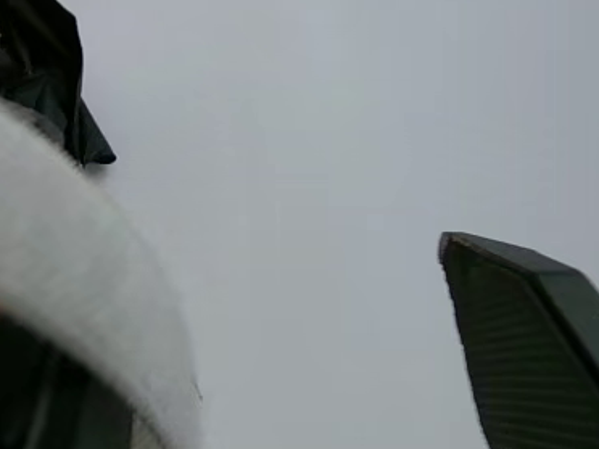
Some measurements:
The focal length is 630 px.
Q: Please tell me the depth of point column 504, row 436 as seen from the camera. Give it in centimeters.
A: Roughly 8.5 centimeters
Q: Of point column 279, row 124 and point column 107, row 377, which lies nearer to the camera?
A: Point column 107, row 377
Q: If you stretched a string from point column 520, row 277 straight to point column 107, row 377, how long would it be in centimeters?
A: Roughly 5.0 centimeters
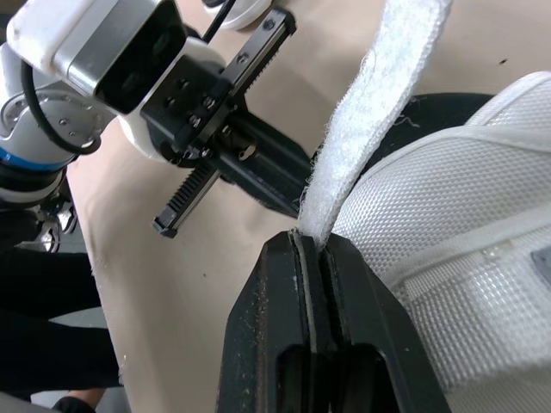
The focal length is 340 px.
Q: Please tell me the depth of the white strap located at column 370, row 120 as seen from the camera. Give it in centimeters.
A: Roughly 7.6 centimeters
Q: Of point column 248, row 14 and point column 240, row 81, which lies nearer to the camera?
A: Point column 240, row 81
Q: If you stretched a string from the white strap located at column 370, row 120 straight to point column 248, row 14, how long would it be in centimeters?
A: Roughly 21.8 centimeters
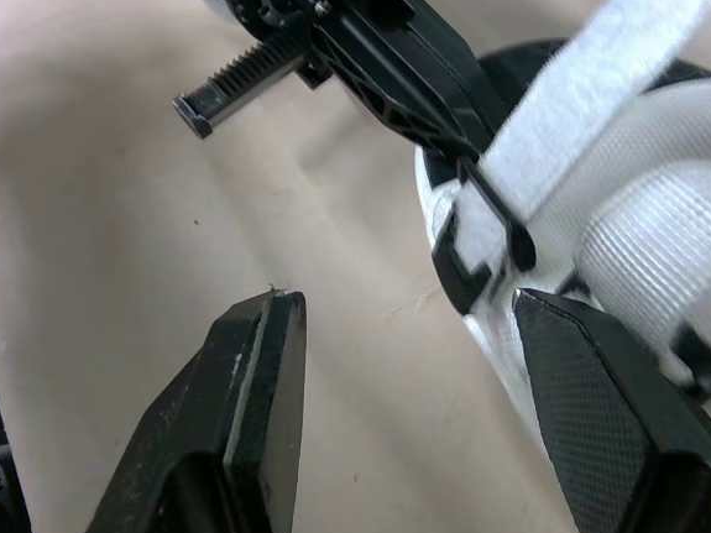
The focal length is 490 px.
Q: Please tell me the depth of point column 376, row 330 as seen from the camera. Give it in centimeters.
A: Roughly 15.7 centimeters
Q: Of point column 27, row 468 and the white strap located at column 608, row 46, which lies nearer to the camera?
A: The white strap located at column 608, row 46
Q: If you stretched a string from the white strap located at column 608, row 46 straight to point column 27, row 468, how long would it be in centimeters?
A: Roughly 20.8 centimeters
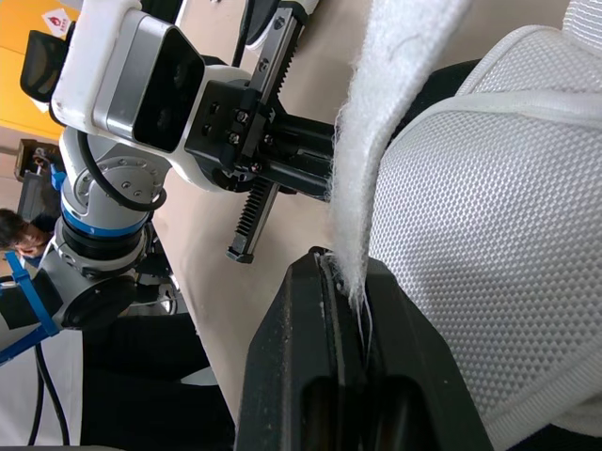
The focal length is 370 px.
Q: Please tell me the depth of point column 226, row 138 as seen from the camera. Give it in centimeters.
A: Roughly 15.6 centimeters
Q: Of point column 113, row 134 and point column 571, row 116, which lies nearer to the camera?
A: Point column 571, row 116
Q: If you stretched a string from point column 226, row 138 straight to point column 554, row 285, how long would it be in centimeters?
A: Roughly 12.7 centimeters
